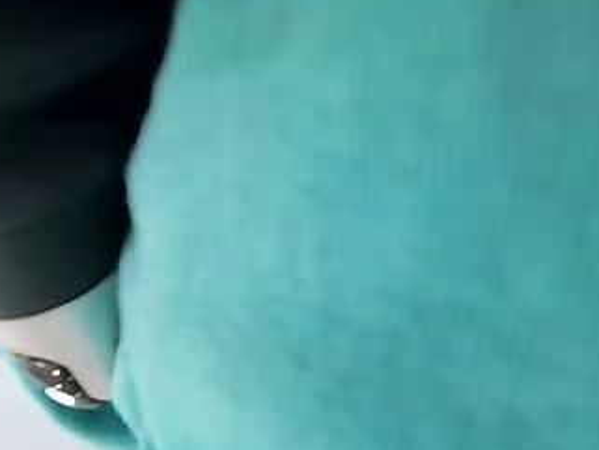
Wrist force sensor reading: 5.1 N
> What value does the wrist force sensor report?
5.1 N
> How distant is the surface at x=590, y=109 from the surface at x=542, y=385? [m] A rough figure will do. Number only.
0.03
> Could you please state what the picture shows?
The picture shows a blurry close view of a teal, cloth-like surface, with a dark object and a small shiny item along the left side.
> how far away is the green cloth near x=542, y=267 from the camera in this shot
[m] A rough figure will do. Number only.
0.06
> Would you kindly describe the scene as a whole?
A teal surface with a faint woven texture fills most of the view. On the left, a dark, smooth shape occupies the upper part, with a pale area and a glossy, reflective item below it. The image is blurred, so the identity of these objects is uncertain.
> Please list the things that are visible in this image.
A teal fabric-like surface, a dark object, a pale area beneath it and a shiny item with bright highlights are visible.
